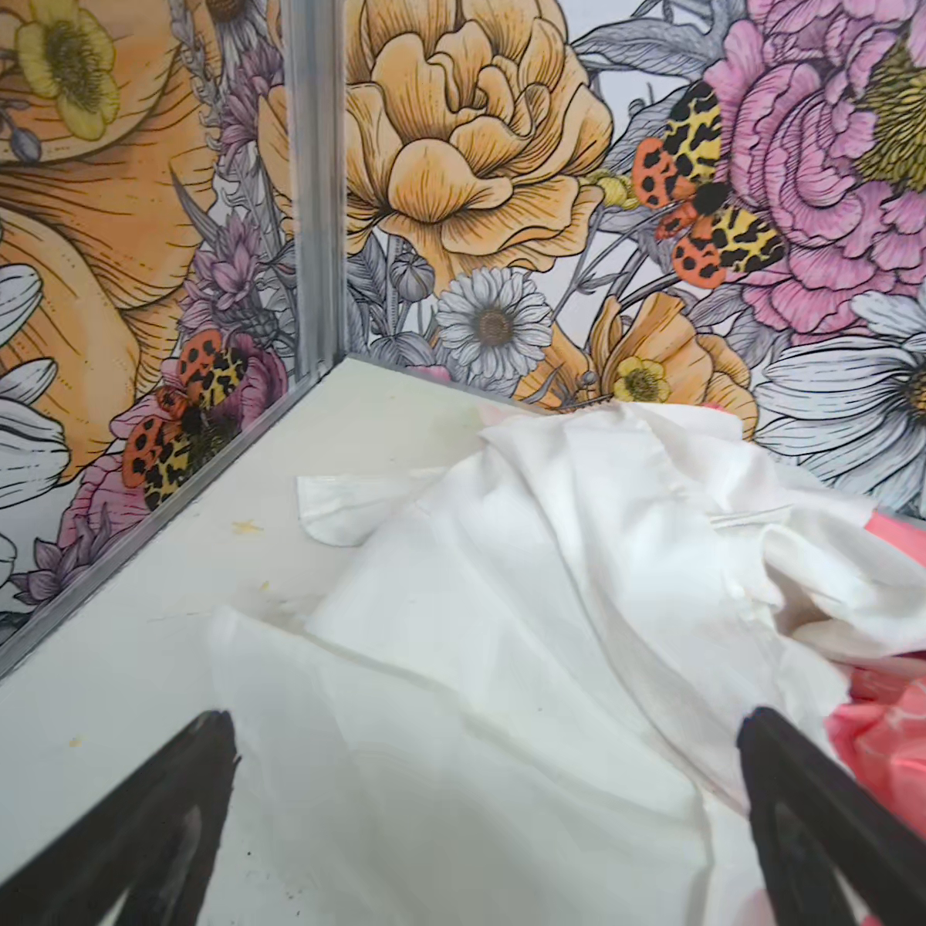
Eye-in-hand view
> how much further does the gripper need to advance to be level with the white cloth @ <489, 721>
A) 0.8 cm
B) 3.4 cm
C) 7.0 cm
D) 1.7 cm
C
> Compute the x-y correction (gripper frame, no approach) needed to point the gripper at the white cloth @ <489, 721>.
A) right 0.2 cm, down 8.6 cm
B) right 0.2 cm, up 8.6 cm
A
